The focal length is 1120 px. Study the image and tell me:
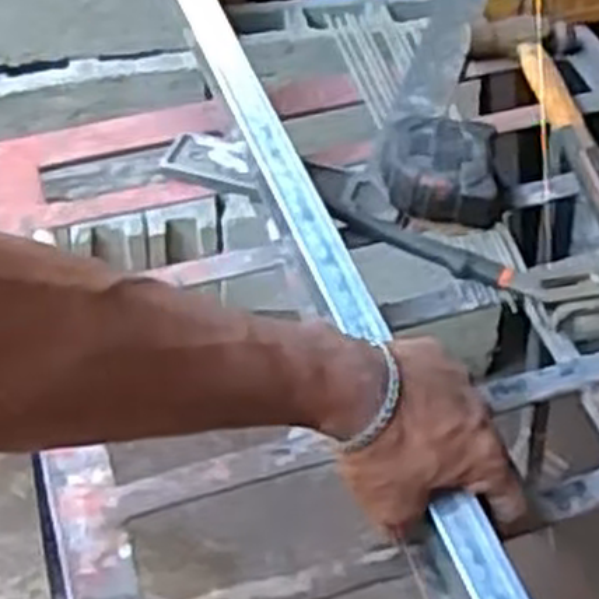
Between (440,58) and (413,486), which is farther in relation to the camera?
(440,58)

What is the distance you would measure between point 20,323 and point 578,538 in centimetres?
125.0

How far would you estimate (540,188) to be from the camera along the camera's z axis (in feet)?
2.810

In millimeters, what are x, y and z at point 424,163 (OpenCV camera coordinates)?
(90, -98, 798)

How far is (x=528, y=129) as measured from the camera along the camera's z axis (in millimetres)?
909

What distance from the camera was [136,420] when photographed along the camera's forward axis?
502mm

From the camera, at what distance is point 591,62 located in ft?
3.207

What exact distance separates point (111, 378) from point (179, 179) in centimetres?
39.9

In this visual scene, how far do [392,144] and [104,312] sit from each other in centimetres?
41.1

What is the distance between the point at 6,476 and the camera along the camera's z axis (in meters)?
1.747

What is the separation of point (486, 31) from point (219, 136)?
25.8 centimetres

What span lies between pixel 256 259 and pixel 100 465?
0.192 m

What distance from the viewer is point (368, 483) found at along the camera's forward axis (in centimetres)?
58.0

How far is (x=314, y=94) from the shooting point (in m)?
0.949

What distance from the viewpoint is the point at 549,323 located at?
0.762 meters

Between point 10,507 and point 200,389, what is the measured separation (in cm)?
124.9

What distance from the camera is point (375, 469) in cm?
57.7

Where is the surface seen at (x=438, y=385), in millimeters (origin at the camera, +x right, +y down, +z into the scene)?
(72, 44, 591)

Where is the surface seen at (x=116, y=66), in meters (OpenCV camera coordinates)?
(-0.229, -0.292, 1.391)

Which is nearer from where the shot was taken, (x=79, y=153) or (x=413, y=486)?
(x=413, y=486)
